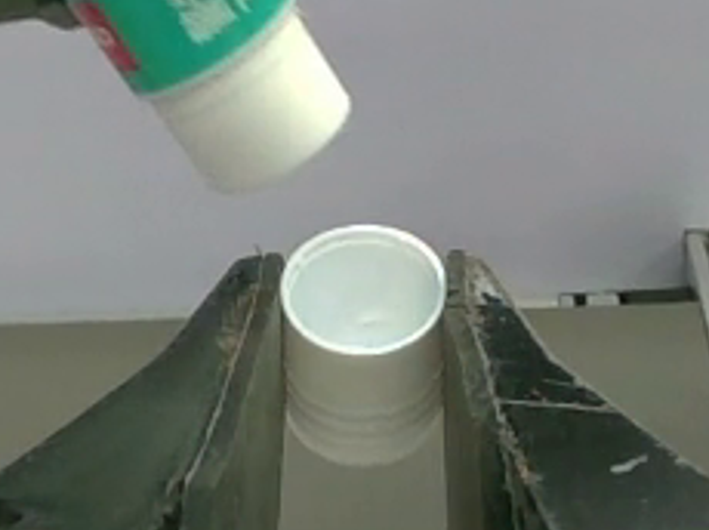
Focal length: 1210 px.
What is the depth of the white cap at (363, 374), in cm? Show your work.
True size ≈ 2.7 cm
Edges: (363, 226), (363, 463)
Apparent size = 463 - 226 = 237 px
Distance = focal length · true size / apparent size = 1210 · 2.7 / 237 = 13.8 cm
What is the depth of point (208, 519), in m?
0.085
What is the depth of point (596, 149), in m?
0.824
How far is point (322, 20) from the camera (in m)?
0.789
